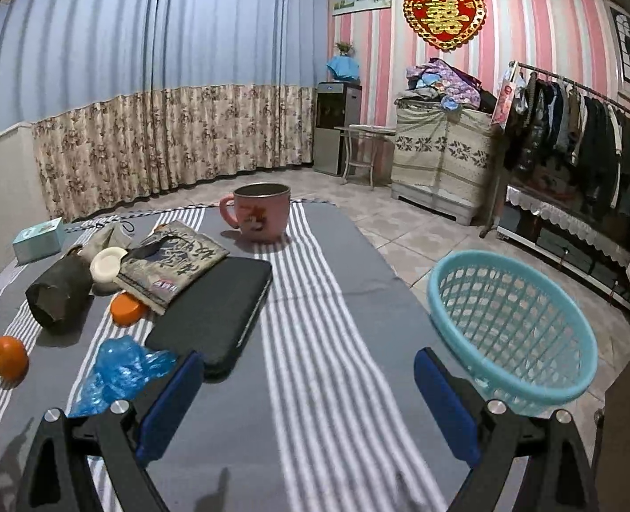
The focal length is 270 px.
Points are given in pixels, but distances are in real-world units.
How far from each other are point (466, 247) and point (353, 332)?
5.164ft

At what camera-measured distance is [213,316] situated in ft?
0.715

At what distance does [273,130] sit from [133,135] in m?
1.423

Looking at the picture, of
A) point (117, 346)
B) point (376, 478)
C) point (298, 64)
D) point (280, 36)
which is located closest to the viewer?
point (376, 478)

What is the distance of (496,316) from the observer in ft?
1.184

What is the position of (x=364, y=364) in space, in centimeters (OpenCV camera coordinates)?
(3.9, 8.4, 20.0)

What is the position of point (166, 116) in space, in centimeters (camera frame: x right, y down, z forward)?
(-124.0, -120.5, 185.9)

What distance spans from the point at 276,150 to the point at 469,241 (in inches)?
83.23

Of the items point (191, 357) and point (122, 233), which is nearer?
point (191, 357)

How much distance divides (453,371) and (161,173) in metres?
2.505

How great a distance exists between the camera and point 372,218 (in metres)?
1.800

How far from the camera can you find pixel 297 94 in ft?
8.495

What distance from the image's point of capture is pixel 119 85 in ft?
4.695

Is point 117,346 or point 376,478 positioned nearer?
point 376,478

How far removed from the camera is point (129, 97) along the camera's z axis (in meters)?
1.540

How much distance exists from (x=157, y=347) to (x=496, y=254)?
43.0cm

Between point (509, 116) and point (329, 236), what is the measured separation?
71.01 inches

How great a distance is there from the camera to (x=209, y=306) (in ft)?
0.753

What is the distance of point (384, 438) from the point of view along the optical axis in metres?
0.142

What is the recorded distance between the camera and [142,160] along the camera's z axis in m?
1.872

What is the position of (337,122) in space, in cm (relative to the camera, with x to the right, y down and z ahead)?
(24.3, -138.3, 260.4)

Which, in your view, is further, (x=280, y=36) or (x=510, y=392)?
(x=280, y=36)

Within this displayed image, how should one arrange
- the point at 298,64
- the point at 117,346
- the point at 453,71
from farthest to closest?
the point at 298,64
the point at 453,71
the point at 117,346
